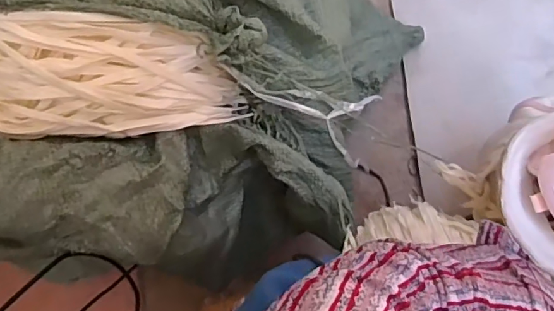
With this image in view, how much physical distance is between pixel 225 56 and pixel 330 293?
27.5cm

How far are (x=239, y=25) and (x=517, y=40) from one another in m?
0.628

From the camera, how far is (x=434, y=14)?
85.6 centimetres

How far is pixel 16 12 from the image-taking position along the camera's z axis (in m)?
0.433

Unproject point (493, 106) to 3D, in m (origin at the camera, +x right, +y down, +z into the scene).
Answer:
(0.396, -0.089, 0.837)

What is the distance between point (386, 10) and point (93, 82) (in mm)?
615

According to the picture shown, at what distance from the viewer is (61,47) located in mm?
445

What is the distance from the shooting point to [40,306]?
98.0 centimetres

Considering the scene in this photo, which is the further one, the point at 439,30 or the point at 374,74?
the point at 439,30

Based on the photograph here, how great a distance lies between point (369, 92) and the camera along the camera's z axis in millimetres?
779

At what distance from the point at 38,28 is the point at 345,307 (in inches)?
14.39

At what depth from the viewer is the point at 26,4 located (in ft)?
1.407

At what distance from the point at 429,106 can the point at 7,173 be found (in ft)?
2.106

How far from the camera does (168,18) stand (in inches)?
17.43

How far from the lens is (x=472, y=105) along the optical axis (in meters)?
0.844

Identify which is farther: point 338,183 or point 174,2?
point 338,183

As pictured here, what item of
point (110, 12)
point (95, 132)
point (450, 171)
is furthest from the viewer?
point (450, 171)

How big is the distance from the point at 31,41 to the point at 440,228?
0.409 meters

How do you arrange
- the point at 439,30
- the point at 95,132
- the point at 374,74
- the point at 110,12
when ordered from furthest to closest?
the point at 439,30
the point at 374,74
the point at 95,132
the point at 110,12

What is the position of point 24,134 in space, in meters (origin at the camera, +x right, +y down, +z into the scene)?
(-0.230, -0.022, 0.485)

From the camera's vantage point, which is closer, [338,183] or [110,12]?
[110,12]

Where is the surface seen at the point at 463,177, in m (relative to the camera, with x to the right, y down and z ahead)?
(0.213, 0.025, 0.531)

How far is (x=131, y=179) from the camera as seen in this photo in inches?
18.43
